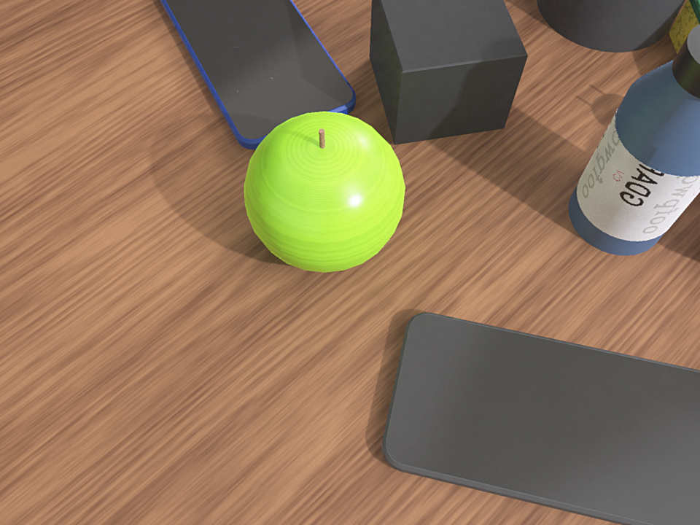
| the box at (445, 65) distance from lens | 13 inches. |
| point (195, 313) z distance from camera | 12 inches. |
| point (591, 168) camera distance | 12 inches. |
